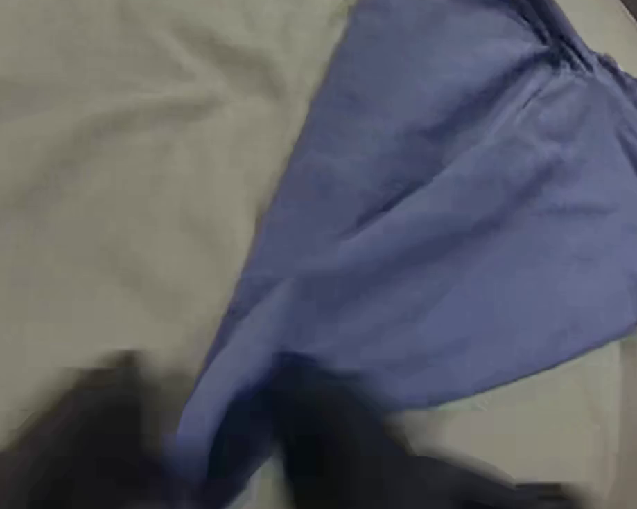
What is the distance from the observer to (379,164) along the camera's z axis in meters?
0.189

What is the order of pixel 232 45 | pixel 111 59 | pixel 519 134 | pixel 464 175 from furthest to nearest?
pixel 519 134
pixel 464 175
pixel 232 45
pixel 111 59

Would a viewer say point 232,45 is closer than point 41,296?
No

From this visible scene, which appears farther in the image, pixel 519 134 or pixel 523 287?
pixel 519 134

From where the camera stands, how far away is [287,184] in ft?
0.531

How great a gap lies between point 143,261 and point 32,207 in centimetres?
4.8

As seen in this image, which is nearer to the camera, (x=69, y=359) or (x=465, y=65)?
(x=69, y=359)

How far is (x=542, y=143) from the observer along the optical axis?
0.256 metres

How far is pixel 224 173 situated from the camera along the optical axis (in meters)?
0.154

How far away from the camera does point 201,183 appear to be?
14.8cm

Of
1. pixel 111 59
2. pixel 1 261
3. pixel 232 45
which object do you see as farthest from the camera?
pixel 232 45

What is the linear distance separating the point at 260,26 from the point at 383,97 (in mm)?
81

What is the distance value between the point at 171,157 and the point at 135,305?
0.062 meters

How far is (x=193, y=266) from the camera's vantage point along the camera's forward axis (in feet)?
0.449

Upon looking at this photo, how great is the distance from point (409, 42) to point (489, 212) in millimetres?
126

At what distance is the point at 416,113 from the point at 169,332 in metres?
0.175

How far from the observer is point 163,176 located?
143 millimetres

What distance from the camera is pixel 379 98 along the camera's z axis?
210 millimetres

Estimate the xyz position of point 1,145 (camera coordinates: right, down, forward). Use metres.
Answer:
(-0.127, -0.041, 0.118)

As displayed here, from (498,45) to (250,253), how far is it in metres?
0.290

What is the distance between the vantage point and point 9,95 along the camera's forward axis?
126 mm

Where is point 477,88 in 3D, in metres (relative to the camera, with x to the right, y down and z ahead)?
(0.117, -0.108, 0.251)

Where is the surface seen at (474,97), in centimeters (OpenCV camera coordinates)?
(11.1, -9.9, 24.6)
